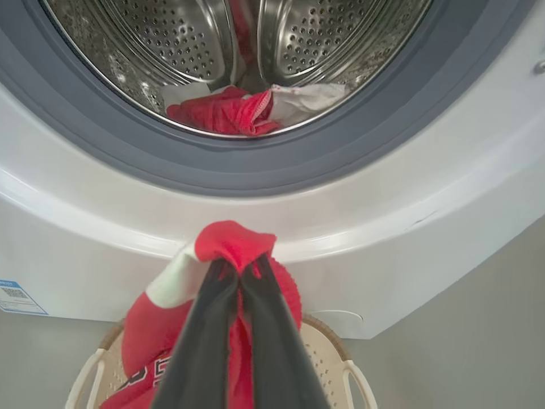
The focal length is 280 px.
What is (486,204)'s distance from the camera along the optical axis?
259 mm

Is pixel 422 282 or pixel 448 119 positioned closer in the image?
pixel 448 119

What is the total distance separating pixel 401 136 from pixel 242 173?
12.5cm

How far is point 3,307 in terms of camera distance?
1.126 ft

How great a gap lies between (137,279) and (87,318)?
16.7cm

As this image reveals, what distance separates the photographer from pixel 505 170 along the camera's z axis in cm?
23.9

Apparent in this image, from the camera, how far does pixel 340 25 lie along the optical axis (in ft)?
1.566

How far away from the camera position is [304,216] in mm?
277

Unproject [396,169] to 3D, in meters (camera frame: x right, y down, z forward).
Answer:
(0.104, -0.029, 0.248)

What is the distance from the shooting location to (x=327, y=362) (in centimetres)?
36.7

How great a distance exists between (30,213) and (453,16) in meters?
0.356

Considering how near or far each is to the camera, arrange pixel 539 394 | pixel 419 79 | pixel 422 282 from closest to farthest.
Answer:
pixel 419 79
pixel 422 282
pixel 539 394

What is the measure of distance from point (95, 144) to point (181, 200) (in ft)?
0.274

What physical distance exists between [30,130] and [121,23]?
1.220ft

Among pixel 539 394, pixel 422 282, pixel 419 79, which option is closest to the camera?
pixel 419 79

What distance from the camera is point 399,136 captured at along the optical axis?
221 millimetres

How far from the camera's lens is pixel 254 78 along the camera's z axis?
1.776 ft

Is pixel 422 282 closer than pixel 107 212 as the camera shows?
No

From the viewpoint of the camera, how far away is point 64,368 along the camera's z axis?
353 millimetres

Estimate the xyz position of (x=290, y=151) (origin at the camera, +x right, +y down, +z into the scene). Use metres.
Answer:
(0.016, -0.046, 0.249)

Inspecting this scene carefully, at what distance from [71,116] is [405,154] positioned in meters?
0.258

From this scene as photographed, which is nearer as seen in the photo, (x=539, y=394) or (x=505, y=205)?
(x=505, y=205)

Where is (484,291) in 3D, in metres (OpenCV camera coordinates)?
(0.480, 0.198, 0.659)
